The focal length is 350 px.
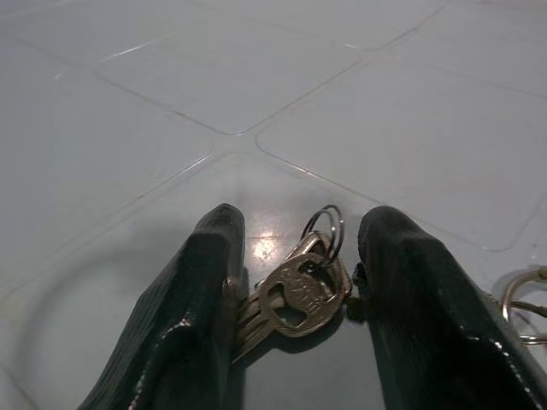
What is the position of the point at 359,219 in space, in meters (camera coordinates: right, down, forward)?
(0.029, 0.006, 0.117)

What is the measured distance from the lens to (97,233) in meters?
0.114

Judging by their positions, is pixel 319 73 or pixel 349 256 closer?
pixel 349 256

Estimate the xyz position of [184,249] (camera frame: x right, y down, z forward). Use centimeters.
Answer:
(-1.9, 1.1, 7.7)

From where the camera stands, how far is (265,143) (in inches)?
5.75

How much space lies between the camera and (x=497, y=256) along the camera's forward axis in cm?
10.8

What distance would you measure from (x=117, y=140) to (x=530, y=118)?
18.5 centimetres

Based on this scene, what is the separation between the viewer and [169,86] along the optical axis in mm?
177

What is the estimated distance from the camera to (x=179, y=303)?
0.205 ft

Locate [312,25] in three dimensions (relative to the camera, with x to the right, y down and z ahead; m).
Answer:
(0.026, -0.115, 0.229)

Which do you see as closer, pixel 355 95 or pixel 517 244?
pixel 517 244

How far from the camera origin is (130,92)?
0.174 m

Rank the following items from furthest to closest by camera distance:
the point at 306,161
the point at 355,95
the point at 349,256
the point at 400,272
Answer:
the point at 355,95, the point at 306,161, the point at 349,256, the point at 400,272

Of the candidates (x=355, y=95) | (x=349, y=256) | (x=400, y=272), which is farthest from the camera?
(x=355, y=95)

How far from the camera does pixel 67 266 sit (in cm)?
10.5

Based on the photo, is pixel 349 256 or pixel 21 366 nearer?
pixel 21 366

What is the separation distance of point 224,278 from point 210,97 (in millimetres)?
121

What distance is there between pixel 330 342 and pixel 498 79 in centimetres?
16.9

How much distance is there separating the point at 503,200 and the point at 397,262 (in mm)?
76

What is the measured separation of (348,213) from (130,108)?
114 millimetres

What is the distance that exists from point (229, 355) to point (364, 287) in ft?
0.142

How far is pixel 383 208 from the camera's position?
4.15 inches

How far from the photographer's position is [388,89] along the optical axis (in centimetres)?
17.4
